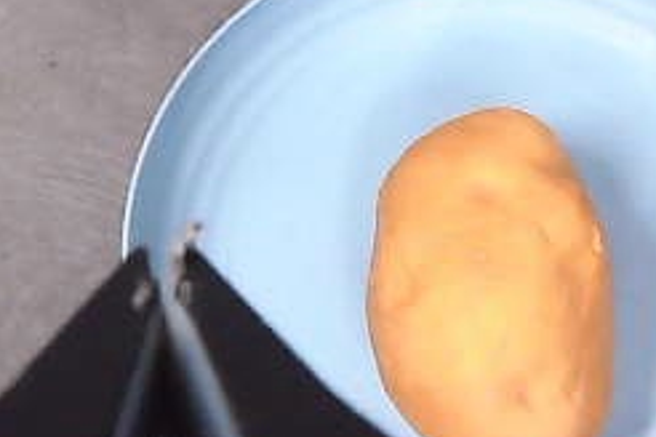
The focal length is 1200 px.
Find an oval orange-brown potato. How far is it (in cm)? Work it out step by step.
Position in the image: (492, 278)
Opposite edges: (369, 298), (609, 298)
Apparent size = 609 - 369 = 240 px
True size ≈ 5.8 cm
Distance = focal length × true size / apparent size = 1200 × 5.8 / 240 = 29.0 cm
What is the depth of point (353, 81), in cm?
38.9
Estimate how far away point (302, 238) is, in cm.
36.9
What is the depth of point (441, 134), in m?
0.32
